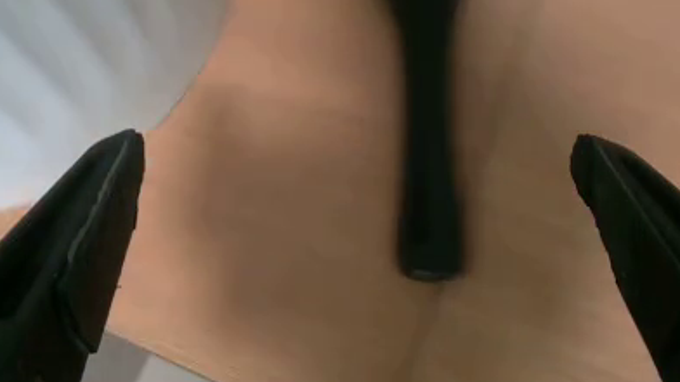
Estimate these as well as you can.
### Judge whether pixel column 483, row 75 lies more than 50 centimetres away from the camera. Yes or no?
no

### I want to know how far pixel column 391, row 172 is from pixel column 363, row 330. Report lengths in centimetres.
Around 5.6 centimetres, point to point.

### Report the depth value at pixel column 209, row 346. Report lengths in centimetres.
Somewhere near 19.0 centimetres.

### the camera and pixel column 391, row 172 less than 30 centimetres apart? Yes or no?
yes

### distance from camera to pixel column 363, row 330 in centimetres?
About 19.0 centimetres.

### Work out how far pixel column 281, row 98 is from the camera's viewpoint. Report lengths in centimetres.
Roughly 21.2 centimetres.

